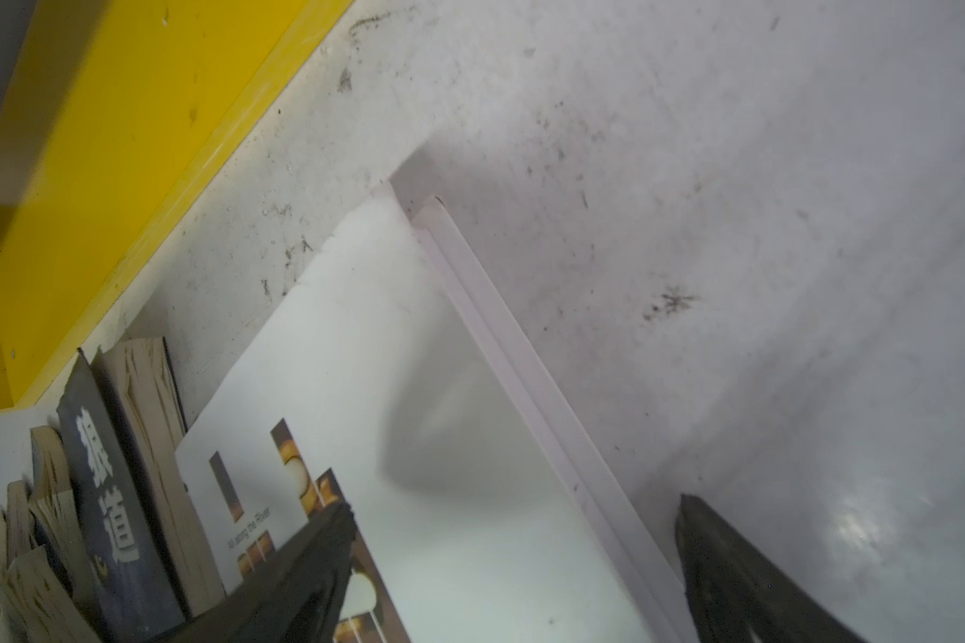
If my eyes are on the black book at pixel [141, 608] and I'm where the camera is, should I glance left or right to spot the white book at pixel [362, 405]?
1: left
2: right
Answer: 2: right
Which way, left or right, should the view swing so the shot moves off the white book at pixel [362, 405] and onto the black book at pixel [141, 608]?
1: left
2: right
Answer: 1: left
